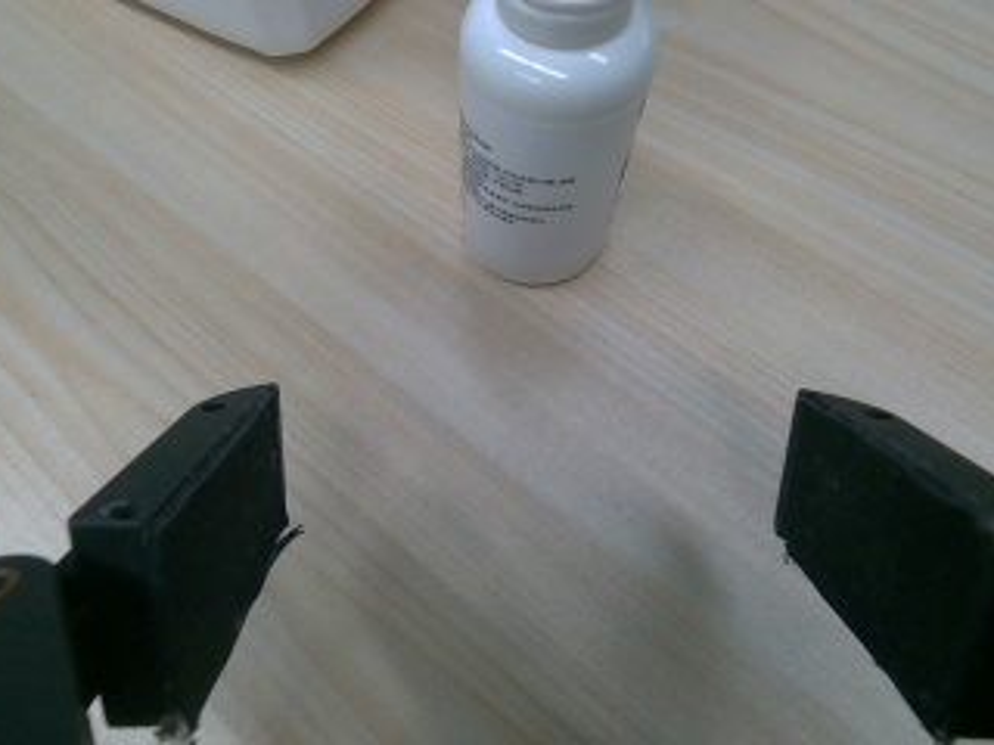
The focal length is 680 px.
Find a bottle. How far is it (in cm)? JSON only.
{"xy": [560, 54], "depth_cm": 9.8}
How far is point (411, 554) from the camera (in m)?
0.12
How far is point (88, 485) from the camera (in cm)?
12.4
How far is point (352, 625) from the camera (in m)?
0.11
